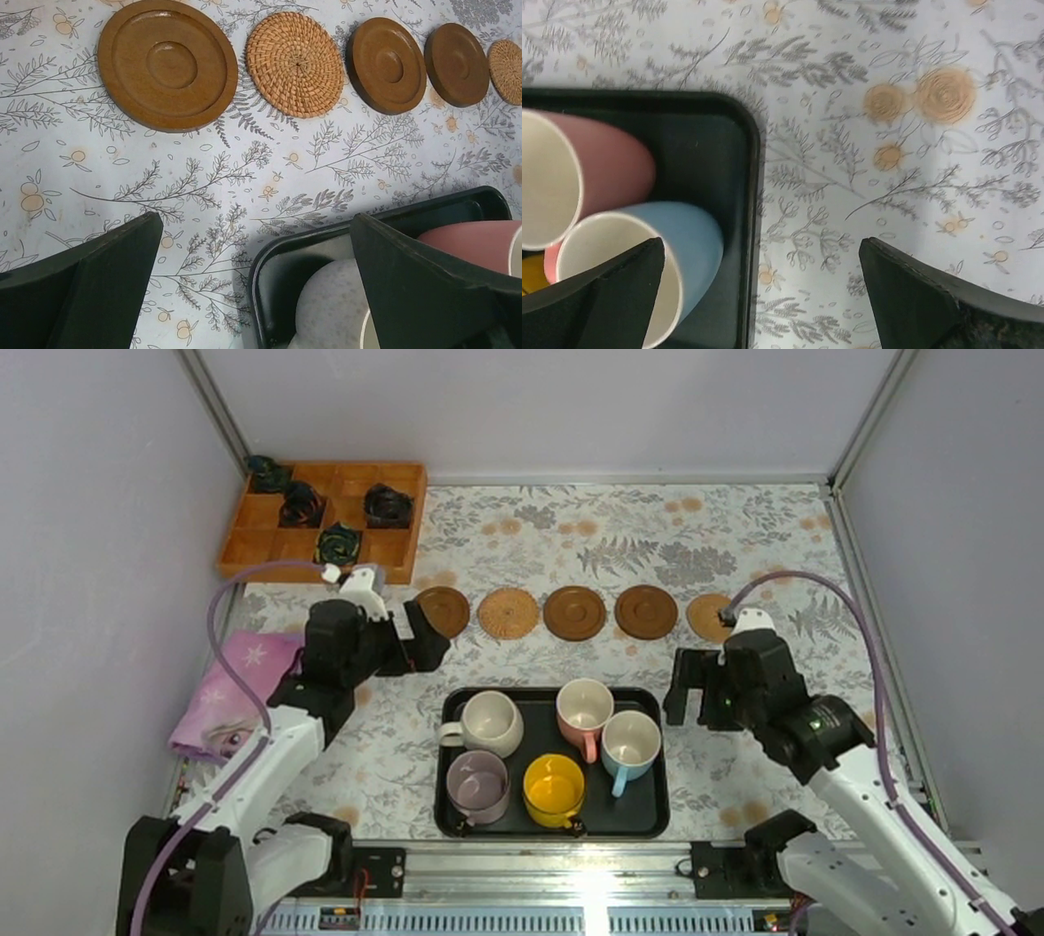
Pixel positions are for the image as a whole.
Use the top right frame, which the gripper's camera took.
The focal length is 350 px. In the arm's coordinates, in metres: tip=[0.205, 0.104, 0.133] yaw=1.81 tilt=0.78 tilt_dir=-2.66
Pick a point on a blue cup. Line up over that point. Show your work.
Blue cup: at (690, 241)
Going straight down, the gripper lands at: (801, 205)
Error right in the image ≈ -0.055 m
Error up in the image ≈ -0.012 m
Image right, in the arm's axes = (cos(yaw), sin(yaw)) = (cos(1.81), sin(1.81)) = (-0.237, 0.972)
Image up, in the arm's axes = (-sin(yaw), cos(yaw)) = (-0.972, -0.237)
Move = error right × image right + error up × image up = -0.055 × (-0.237, 0.972) + (-0.012) × (-0.972, -0.237) = (0.025, -0.051) m
Target = tip + move = (0.205, 0.104) + (0.025, -0.051) = (0.230, 0.053) m
Distance to move = √(0.025² + (-0.051)²) = 0.057 m
Already lined up (within 0.02 m)? 0.057 ≥ 0.02, so no
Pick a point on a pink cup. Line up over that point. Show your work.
Pink cup: at (609, 165)
Going straight down, the gripper lands at: (801, 205)
Error right in the image ≈ -0.112 m
Error up in the image ≈ 0.032 m
Image right, in the arm's axes = (cos(yaw), sin(yaw)) = (cos(1.81), sin(1.81)) = (-0.237, 0.972)
Image up, in the arm's axes = (-sin(yaw), cos(yaw)) = (-0.972, -0.237)
Move = error right × image right + error up × image up = -0.112 × (-0.237, 0.972) + 0.032 × (-0.972, -0.237) = (-0.005, -0.116) m
Target = tip + move = (0.205, 0.104) + (-0.005, -0.116) = (0.200, -0.012) m
Distance to move = √((-0.005)² + (-0.116)²) = 0.116 m
Already lined up (within 0.02 m)? 0.116 ≥ 0.02, so no
